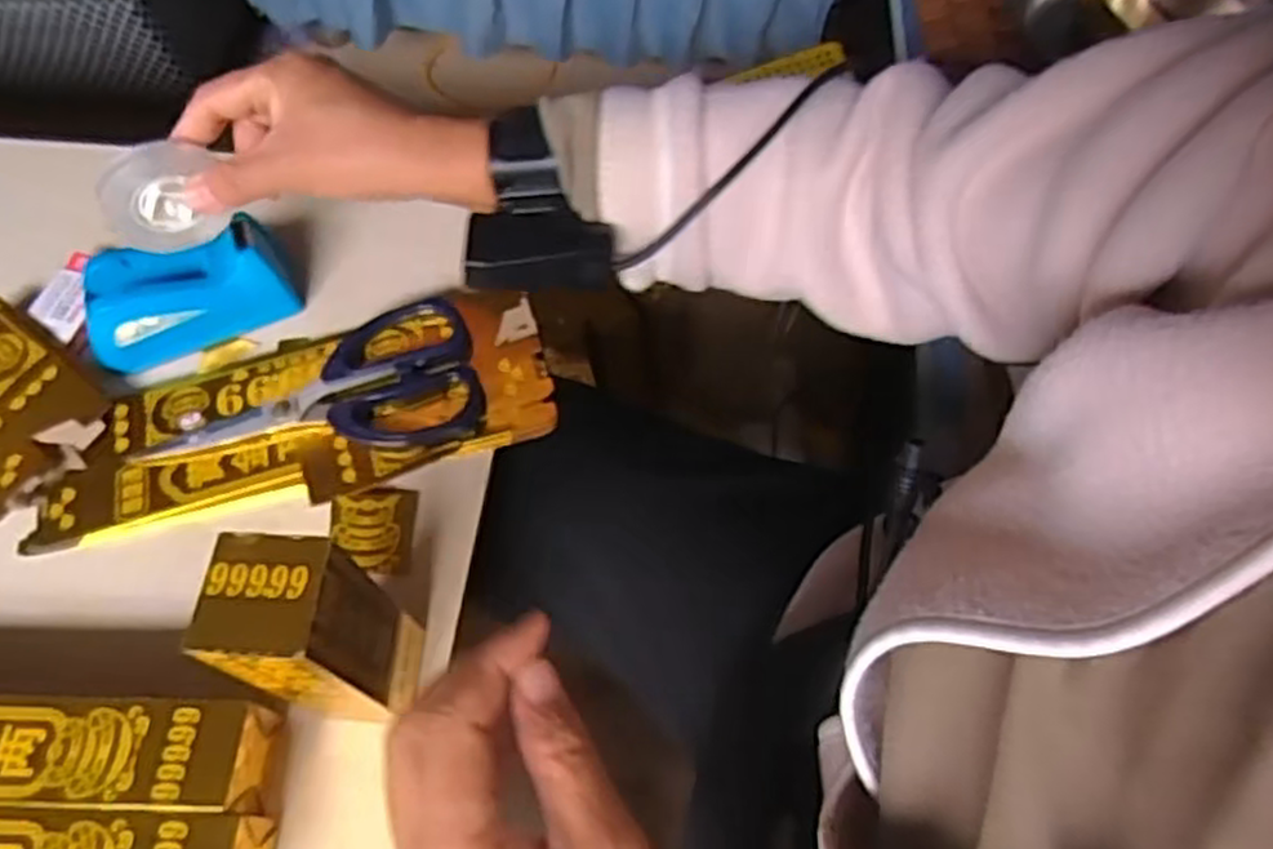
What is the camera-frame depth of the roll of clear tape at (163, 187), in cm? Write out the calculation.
Edges: (102, 212), (231, 212)
Actual span across the line of sight ≈ 6.6 cm
Span in the image = 231 - 102 = 129 px
Focal length ≈ 900 px
Depth = focal length * actual span / span in the image = 900 * 6.6 / 129 = 46.0 cm
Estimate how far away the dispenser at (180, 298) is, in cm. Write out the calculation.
Edges: (85, 337), (295, 272)
Actual span across the line of sight ≈ 13.0 cm
Span in the image = sqrt((295 - 85)^2 + (337 - 272)^2) = 220 px
Depth = focal length * actual span / span in the image = 900 * 13.0 / 220 = 53.2 cm
